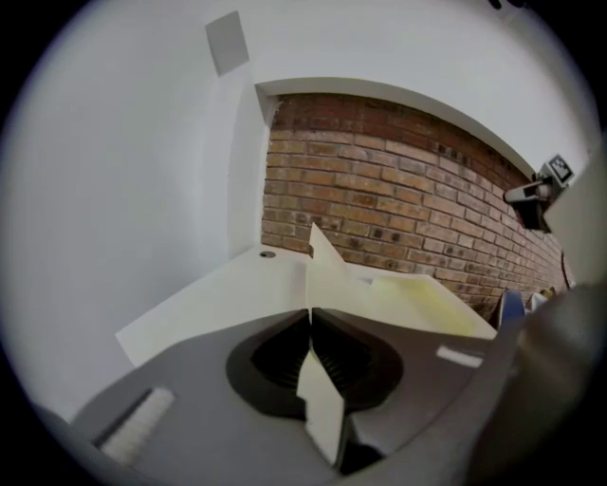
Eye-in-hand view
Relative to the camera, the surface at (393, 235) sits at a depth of 21 inches.
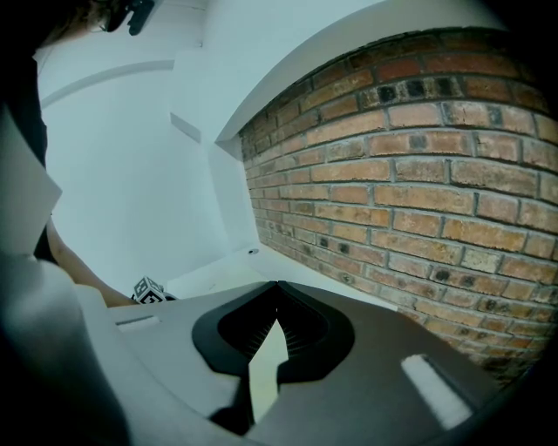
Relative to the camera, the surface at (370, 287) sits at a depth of 14 inches.
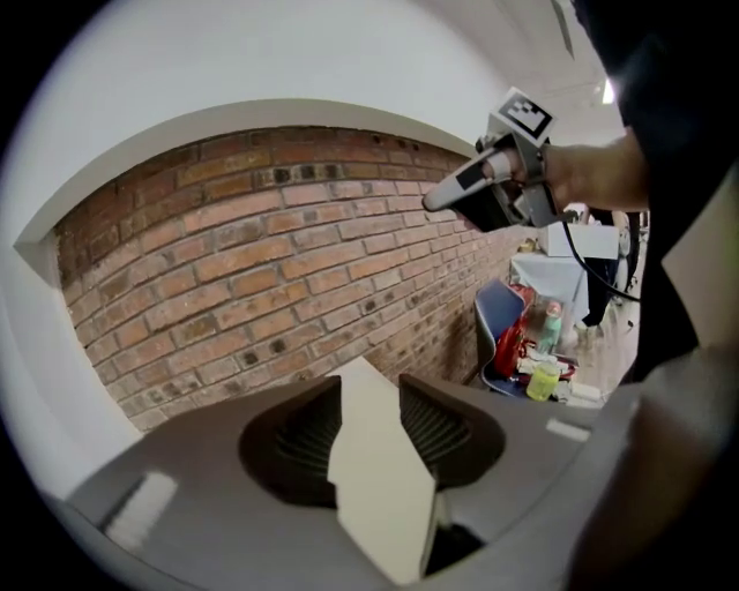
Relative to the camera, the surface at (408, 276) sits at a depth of 24 inches.
